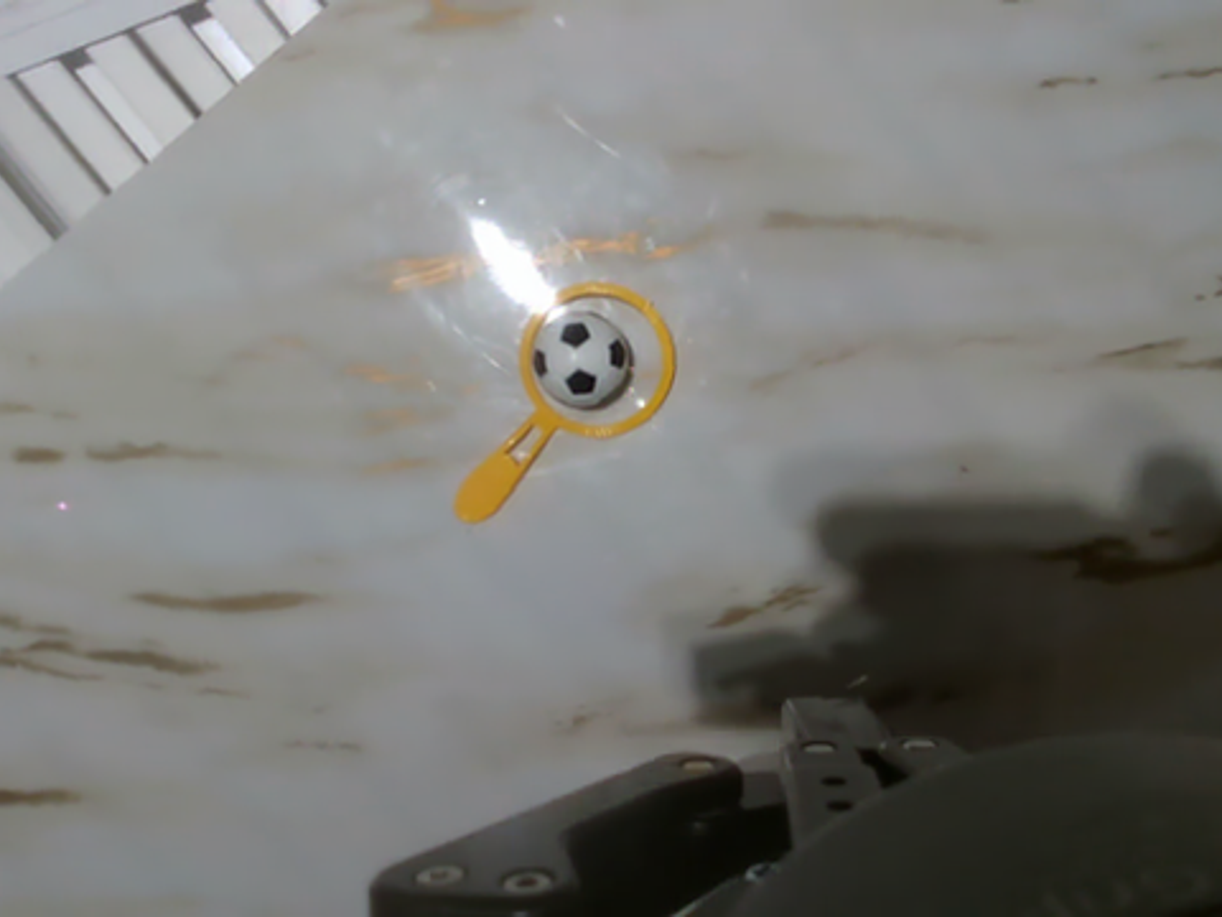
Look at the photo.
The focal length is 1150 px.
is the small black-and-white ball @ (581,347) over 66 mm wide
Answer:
Nope.
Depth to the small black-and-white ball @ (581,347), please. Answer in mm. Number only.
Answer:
414
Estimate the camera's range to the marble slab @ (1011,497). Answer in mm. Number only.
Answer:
450
